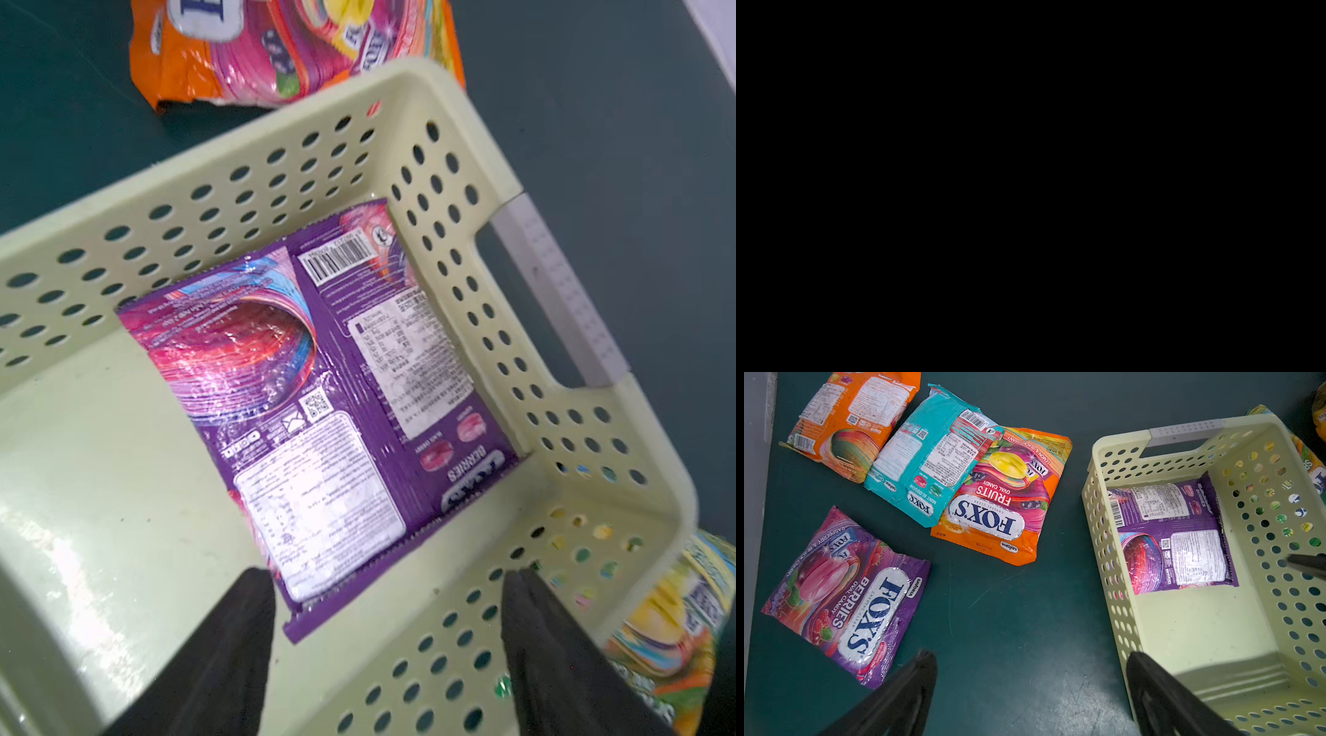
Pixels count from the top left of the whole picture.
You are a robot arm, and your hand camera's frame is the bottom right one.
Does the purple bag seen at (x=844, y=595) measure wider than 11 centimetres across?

yep

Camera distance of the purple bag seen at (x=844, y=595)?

Looks like 21.7 centimetres.

